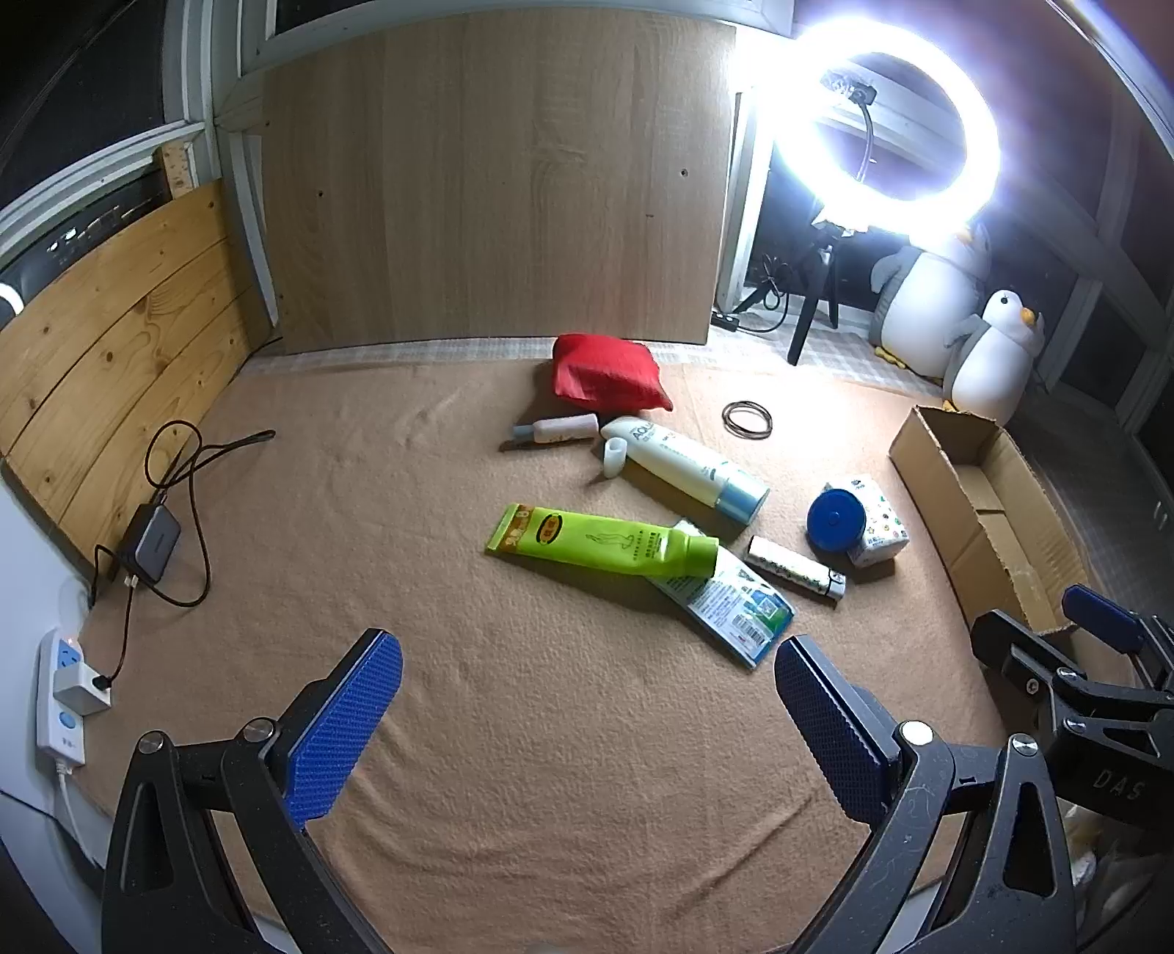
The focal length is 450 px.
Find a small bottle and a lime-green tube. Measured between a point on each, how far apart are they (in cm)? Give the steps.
Small bottle: at (585, 425), depth ≈ 37.9 cm
Lime-green tube: at (613, 544), depth ≈ 30.0 cm
Offset across the image ≈ 9.5 cm
Depth offset = 37.9 − 30.0 = 7.9 cm
Straight-line distance = √(offset across the image² + depth offset²) = √(9.5² + 7.9²) = 12.4 cm
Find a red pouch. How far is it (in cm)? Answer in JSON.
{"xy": [601, 372], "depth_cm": 37.8}
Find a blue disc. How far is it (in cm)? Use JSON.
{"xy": [837, 514], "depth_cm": 31.1}
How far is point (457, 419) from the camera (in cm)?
40.2
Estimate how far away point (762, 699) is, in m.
0.248
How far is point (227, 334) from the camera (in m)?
0.433
